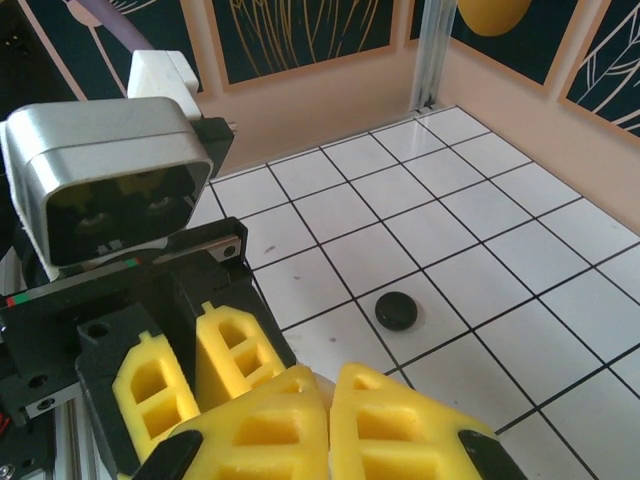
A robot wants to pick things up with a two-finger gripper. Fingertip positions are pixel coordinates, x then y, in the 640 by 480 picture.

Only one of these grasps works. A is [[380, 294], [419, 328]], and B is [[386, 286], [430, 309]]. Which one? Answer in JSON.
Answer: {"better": "A", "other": "slips"}

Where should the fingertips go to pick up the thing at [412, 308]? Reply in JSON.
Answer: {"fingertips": [[366, 307], [425, 321]]}

